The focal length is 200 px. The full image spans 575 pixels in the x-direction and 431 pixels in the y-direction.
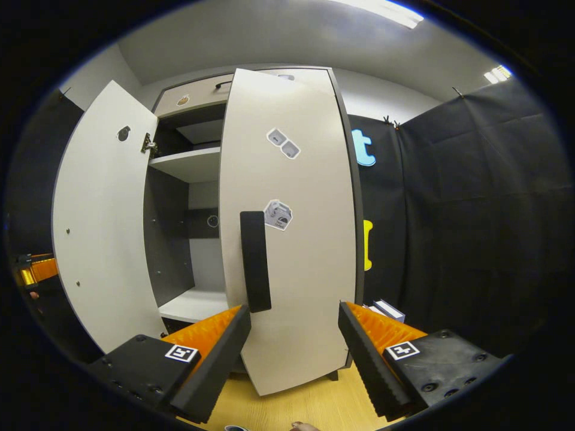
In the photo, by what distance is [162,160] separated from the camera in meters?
0.390

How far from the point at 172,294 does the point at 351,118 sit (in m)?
1.341

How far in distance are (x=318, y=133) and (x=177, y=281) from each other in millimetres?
612

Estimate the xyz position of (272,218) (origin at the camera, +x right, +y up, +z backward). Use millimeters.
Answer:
(-23, -5, -301)

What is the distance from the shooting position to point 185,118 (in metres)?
0.420

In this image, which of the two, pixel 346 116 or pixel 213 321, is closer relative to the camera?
pixel 213 321

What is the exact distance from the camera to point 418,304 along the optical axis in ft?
2.519

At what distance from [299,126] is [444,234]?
0.904 meters

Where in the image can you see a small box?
(385,310)

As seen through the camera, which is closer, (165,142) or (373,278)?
(165,142)

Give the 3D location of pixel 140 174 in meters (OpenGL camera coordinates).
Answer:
(-0.352, 0.114, -0.346)

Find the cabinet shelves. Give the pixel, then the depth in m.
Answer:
[187,164], 0.444 m

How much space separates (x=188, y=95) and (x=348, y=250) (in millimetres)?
600

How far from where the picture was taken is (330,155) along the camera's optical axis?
0.346 meters

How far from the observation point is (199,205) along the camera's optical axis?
62.4 cm

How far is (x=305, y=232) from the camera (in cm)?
31.7

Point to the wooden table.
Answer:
(295, 407)

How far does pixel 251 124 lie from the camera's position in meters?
0.300

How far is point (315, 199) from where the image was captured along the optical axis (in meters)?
0.328

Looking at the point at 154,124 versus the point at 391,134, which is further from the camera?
the point at 391,134
